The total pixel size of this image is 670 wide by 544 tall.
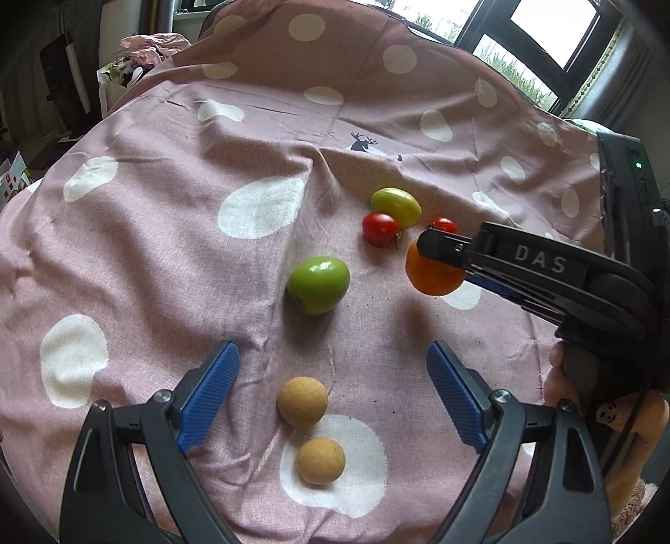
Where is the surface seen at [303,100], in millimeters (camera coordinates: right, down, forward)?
(-50, -265, 325)

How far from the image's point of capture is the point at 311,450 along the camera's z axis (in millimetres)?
103

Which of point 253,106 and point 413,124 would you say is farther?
point 413,124

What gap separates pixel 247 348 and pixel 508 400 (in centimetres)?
11.0

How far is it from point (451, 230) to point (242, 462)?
239 millimetres

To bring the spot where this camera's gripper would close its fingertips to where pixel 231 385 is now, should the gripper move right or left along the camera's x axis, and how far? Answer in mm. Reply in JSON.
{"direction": "left", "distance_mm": 47}

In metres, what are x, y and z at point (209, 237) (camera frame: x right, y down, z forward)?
(-0.083, -0.024, 0.152)

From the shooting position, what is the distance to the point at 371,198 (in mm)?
217

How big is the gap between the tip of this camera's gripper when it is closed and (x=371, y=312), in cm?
5.4

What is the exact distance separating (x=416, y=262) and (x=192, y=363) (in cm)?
15.0

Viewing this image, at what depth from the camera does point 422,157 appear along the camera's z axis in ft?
0.929

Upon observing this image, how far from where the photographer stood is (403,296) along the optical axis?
7.60 inches

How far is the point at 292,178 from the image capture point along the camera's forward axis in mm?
186

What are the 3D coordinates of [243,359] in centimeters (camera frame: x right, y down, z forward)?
(-4.2, 3.9, 10.8)

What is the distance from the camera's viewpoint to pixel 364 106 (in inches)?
13.98

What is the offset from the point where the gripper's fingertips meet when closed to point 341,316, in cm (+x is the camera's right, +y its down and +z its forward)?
(0.4, -0.6, 3.9)

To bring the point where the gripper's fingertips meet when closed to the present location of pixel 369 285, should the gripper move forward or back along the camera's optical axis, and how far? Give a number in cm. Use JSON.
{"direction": "forward", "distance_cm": 5.9}

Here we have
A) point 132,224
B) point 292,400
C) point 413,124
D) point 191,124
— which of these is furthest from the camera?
point 413,124

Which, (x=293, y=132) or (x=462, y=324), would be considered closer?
(x=462, y=324)

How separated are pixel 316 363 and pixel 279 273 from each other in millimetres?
58

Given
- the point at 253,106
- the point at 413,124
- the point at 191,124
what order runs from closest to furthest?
the point at 191,124, the point at 253,106, the point at 413,124

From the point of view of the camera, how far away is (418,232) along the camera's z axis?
0.786ft

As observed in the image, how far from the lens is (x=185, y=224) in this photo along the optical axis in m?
0.158

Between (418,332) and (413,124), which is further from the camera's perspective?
(413,124)

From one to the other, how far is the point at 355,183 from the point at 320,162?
0.137 feet

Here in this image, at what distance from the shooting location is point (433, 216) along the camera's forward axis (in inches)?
9.60

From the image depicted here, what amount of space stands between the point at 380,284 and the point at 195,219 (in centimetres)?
14.7
